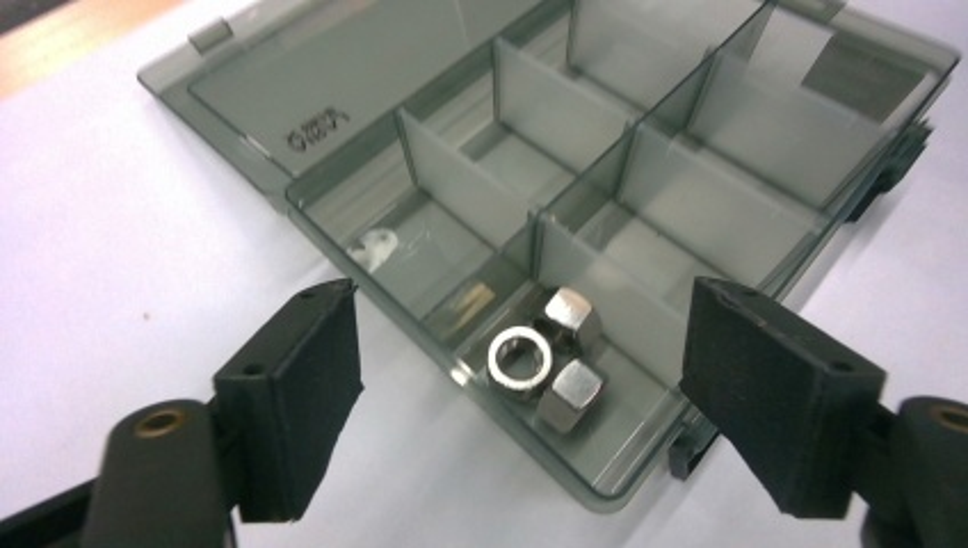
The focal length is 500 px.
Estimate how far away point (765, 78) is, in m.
0.168
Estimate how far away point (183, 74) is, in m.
0.240
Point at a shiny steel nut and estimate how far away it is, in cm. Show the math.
Pixel: (574, 393)
Edges: (548, 424), (590, 370)
Apparent size = sqrt((590 - 548)^2 + (424 - 370)^2) = 68 px
True size ≈ 2.1 cm
Distance = focal length * true size / apparent size = 500 * 2.1 / 68 = 15.4 cm
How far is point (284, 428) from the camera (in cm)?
6.6
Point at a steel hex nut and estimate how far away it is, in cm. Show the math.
Pixel: (569, 323)
Edges: (549, 300), (592, 343)
Apparent size = sqrt((592 - 549)^2 + (343 - 300)^2) = 61 px
True size ≈ 2.0 cm
Distance = focal length * true size / apparent size = 500 * 2.0 / 61 = 16.4 cm
